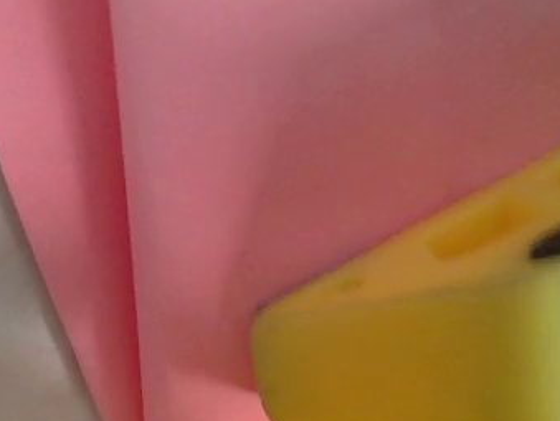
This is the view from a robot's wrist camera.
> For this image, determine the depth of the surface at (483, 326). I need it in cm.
5.5 cm
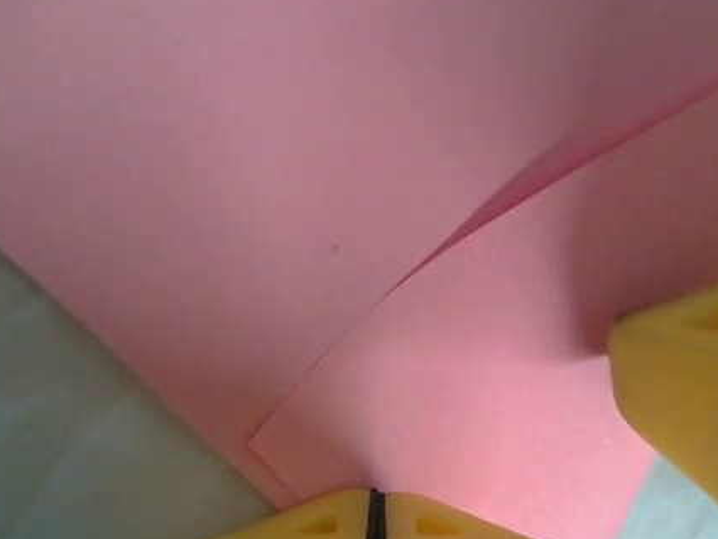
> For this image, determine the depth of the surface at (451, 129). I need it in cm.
8.3 cm
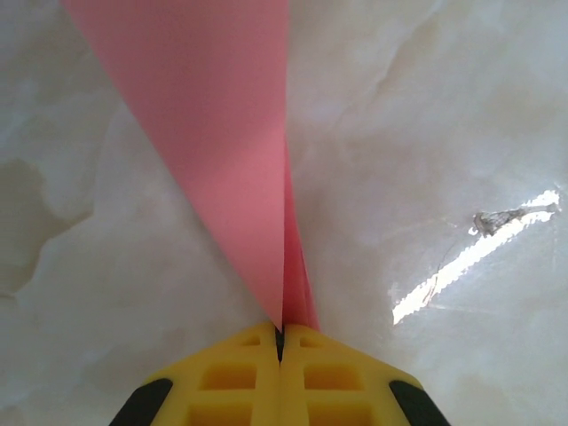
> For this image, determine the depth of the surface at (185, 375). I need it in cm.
6.5 cm
